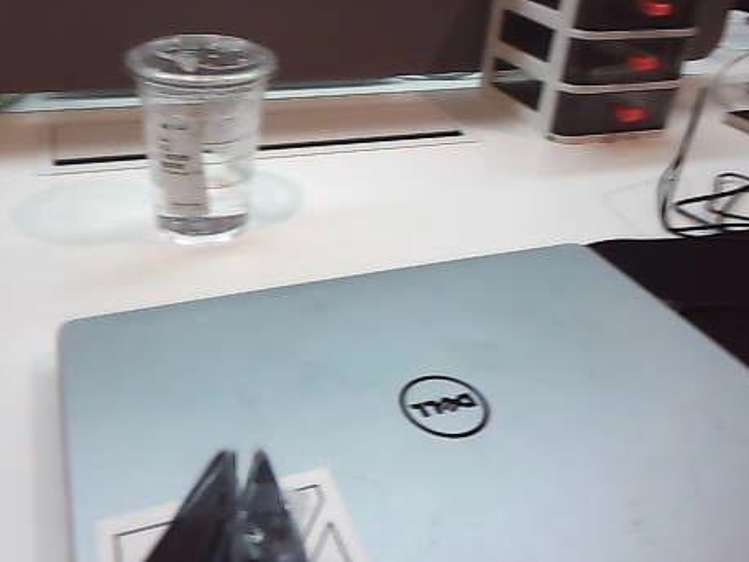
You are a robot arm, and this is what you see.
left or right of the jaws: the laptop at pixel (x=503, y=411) Right.
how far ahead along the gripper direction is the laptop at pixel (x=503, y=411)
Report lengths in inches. 7.0 inches.
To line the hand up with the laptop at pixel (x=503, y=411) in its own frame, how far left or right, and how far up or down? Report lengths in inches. Right 3.6 inches and down 6.7 inches.
